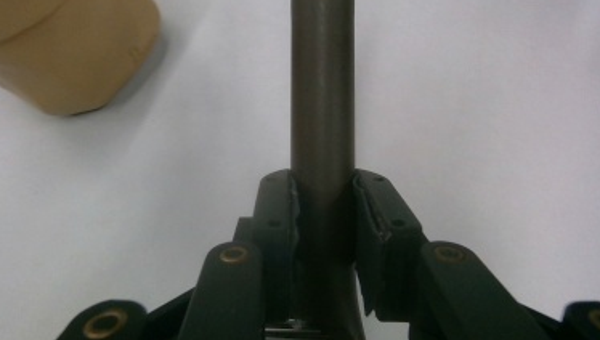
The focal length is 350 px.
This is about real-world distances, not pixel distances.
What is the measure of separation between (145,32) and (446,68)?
16.2 centimetres

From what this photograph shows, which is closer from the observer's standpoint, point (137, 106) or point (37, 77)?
point (37, 77)

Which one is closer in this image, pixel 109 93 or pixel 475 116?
pixel 109 93

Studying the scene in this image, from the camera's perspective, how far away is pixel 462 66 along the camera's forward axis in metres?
0.202

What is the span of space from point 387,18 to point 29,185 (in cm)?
20.7

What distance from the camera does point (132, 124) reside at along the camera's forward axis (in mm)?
172

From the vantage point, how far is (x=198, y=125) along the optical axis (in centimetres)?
17.5

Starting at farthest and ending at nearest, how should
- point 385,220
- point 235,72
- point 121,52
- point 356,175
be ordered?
1. point 235,72
2. point 121,52
3. point 356,175
4. point 385,220

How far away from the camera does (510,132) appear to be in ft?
0.633

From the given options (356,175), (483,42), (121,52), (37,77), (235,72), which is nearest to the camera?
(356,175)

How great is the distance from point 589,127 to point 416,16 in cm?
11.5

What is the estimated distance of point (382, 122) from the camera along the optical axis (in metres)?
0.187

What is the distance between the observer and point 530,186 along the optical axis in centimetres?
18.5

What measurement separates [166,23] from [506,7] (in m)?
0.203

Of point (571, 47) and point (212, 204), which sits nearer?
point (212, 204)

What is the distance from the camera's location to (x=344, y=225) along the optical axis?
0.085 m

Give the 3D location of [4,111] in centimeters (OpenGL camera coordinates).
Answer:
(-14.6, 2.9, -16.7)

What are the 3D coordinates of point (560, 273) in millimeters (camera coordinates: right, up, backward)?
(129, -51, -173)

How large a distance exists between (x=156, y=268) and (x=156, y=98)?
0.279 ft

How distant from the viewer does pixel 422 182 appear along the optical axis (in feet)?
0.589

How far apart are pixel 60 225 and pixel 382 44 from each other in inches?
7.48

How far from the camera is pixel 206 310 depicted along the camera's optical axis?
5.1 centimetres

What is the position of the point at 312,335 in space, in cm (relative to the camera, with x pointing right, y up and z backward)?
(0.3, -4.0, -8.3)
